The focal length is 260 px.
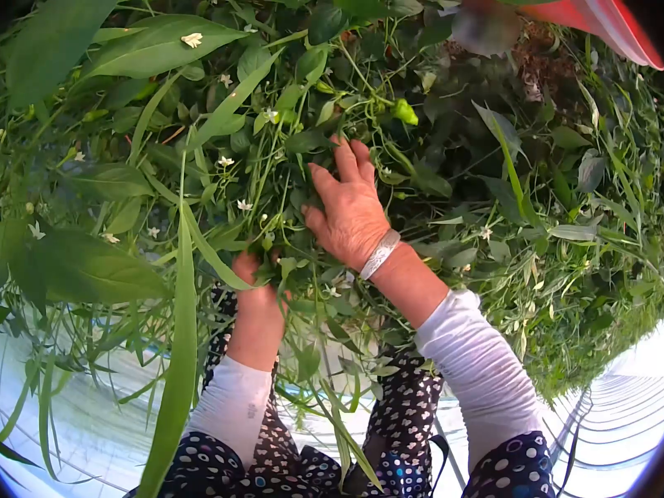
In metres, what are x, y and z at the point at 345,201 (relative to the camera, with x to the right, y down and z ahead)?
(0.014, -0.046, 0.246)

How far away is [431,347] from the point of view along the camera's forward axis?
0.22m

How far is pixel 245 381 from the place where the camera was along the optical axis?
10.17 inches

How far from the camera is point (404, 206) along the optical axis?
1.248 ft

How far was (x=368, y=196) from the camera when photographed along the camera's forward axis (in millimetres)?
254

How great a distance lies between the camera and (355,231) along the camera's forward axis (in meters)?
0.25

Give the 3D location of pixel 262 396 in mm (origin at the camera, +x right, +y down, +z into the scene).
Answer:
(-85, 185, 271)

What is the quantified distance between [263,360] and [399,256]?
0.20 meters

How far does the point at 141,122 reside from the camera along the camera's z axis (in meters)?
0.17

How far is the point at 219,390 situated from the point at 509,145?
0.44 meters

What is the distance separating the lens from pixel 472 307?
226 millimetres

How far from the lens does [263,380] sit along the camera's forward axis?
0.891ft

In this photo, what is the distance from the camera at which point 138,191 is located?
0.464 feet

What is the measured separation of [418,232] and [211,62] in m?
0.39

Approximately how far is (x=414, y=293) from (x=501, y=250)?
0.16m

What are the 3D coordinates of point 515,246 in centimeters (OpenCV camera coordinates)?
(27.7, -0.4, 31.1)

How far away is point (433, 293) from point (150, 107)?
1.048 ft
